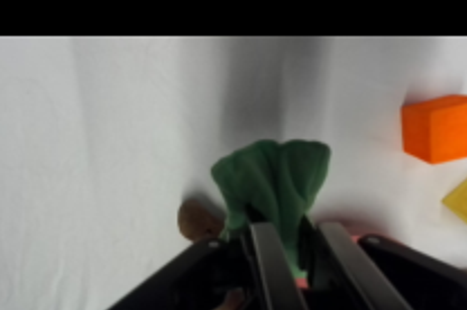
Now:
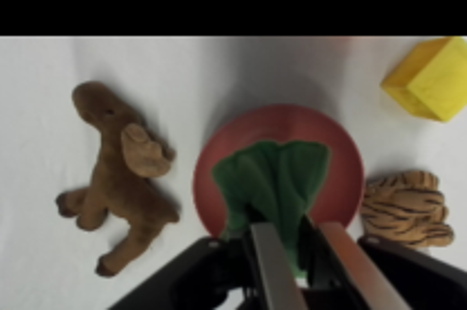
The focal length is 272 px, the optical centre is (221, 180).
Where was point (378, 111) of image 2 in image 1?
[438, 221]
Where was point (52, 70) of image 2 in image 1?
[149, 184]
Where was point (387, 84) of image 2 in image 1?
[449, 204]
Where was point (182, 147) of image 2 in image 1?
hidden
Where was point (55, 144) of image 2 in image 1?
[144, 242]
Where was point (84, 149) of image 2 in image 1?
[170, 246]
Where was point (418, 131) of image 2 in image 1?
out of view
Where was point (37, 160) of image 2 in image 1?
[126, 254]
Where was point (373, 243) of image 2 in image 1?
on the gripper
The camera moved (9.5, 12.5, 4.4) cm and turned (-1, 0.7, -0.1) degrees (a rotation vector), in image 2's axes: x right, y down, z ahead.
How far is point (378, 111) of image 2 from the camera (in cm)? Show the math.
Same point in image 1: (438, 221)
Lens distortion: small
With the camera's turn undone = (438, 221) rotated by (1, -0.7, 0.1) degrees = (432, 216)
Shift in y = 216 - 111 = 105 px
Pixels from centre = 216 - 180 = 36 px
Depth = (focal length * move down - pixels from centre * move ahead) / shift = (272 * 12.5 - 36 * 4.4) / 105 = (3400 - 158.4) / 105 = 3241.6 / 105 = 30.9 cm
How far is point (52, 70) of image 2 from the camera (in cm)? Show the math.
Same point in image 1: (149, 184)
Lens distortion: small
With the camera's turn undone = (149, 184) rotated by (1, -0.7, 0.1) degrees = (145, 179)
Shift in y = 179 - 70 = 109 px
Pixels from centre = 179 - 180 = -1 px
Depth = (focal length * move down - pixels from centre * move ahead) / shift = (272 * 12.5 - (-1) * 4.4) / 109 = (3400 - (-4.4)) / 109 = 3404.4 / 109 = 31.2 cm
